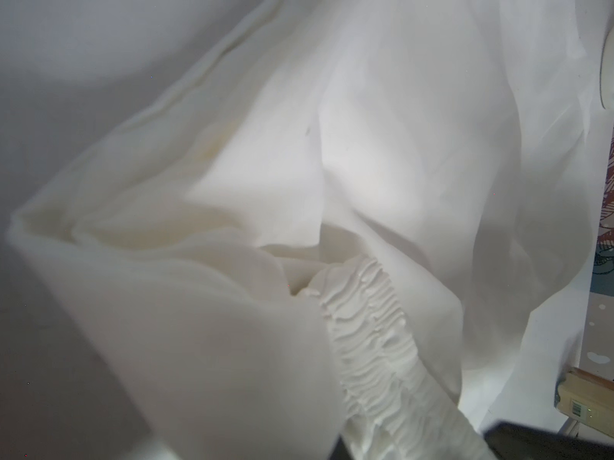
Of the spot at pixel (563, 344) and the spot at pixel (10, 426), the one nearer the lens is the spot at pixel (10, 426).
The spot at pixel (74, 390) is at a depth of 0.069 meters.
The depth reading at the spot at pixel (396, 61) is 0.119 meters.
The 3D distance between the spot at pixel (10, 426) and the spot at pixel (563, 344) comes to 0.579 meters.
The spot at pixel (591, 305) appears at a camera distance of 0.531 meters.
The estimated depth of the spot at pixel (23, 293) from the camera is 0.060 meters.
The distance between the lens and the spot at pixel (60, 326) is 0.065 meters.
